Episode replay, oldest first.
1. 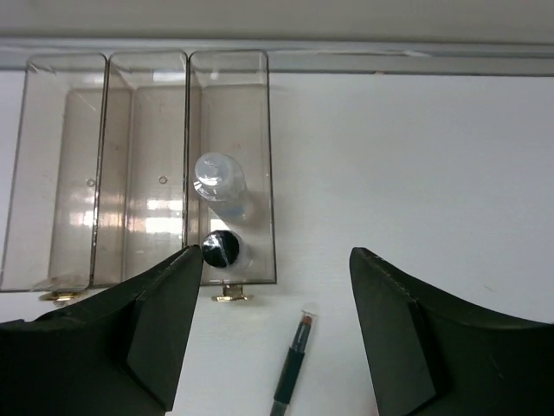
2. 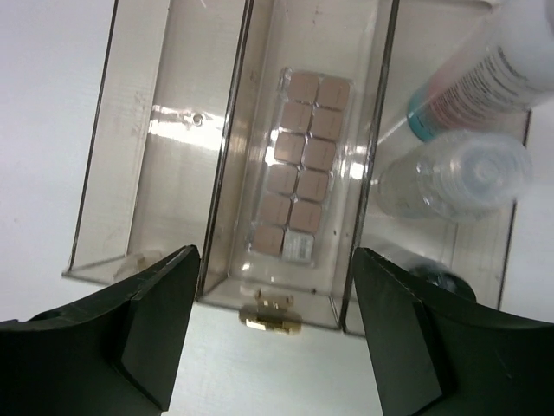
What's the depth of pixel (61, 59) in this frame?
0.262 m
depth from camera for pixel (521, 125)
0.230 m
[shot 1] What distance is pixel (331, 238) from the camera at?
0.355 m
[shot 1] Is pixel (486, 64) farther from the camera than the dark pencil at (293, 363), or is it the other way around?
pixel (486, 64)
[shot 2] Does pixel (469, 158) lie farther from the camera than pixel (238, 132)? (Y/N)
N
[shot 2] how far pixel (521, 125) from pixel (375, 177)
0.105 m
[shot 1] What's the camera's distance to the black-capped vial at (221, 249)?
0.259 m
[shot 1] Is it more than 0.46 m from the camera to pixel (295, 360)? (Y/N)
N
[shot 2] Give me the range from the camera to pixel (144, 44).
0.255 m
